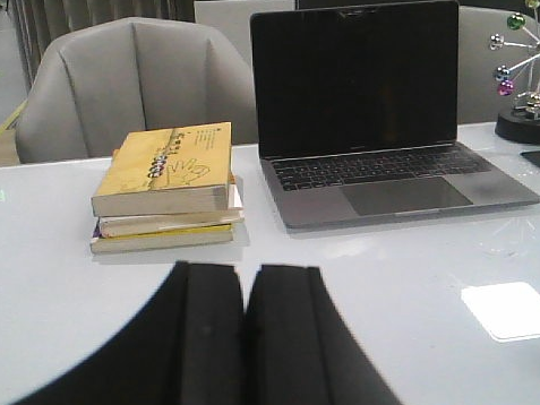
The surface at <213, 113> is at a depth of 110.3 centimetres.
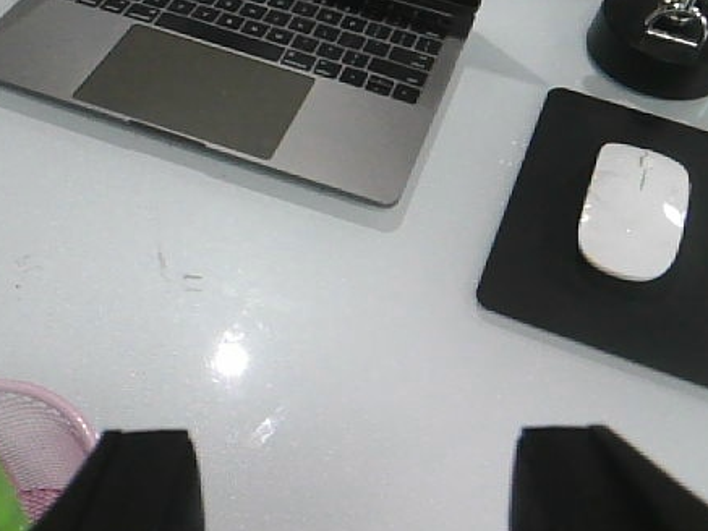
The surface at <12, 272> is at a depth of 43.5 centimetres.
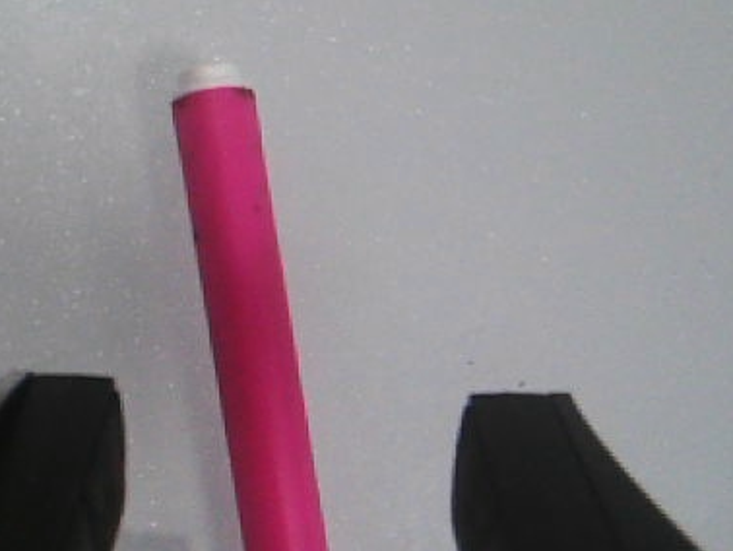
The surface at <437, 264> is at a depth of 19.3 centimetres.
